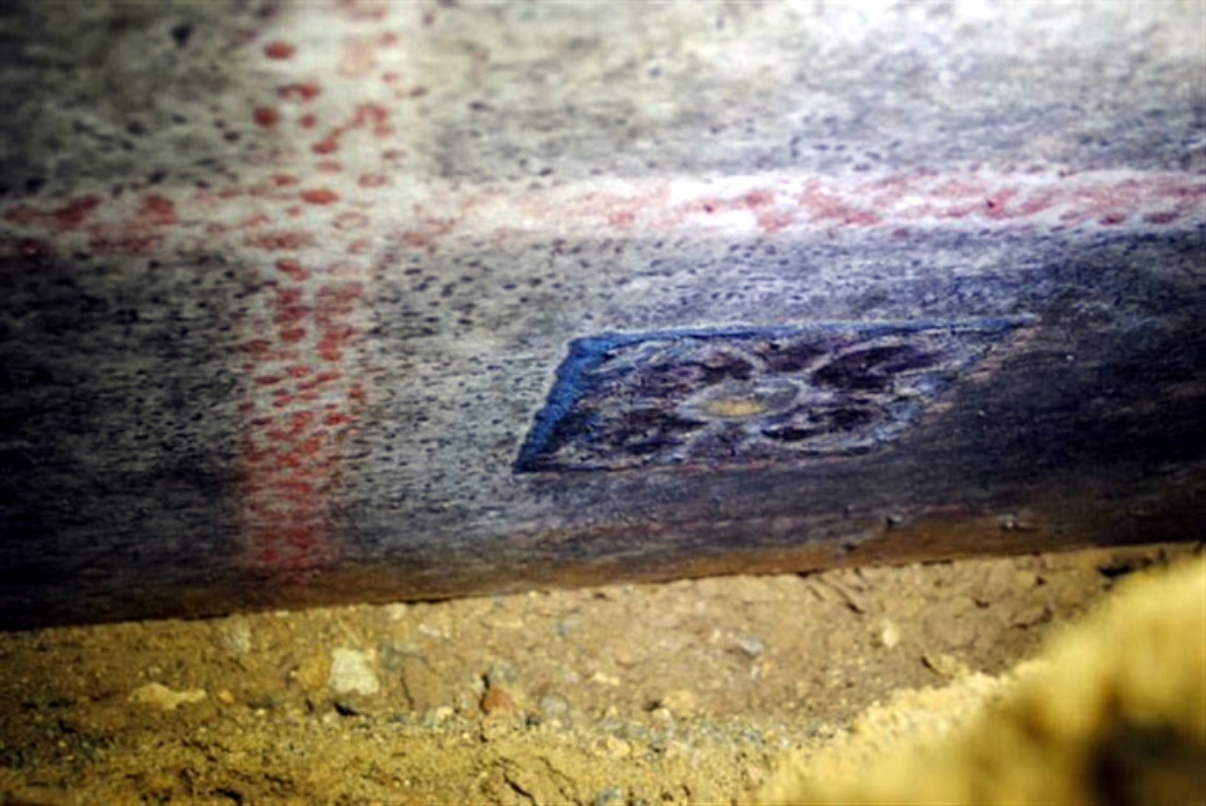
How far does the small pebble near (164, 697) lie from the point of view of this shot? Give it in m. 0.258 meters.
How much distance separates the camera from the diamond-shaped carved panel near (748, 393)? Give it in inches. 8.2 inches.
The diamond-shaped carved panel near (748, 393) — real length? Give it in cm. 9.0 centimeters.
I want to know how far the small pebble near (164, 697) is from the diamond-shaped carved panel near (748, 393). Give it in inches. 5.9 inches.
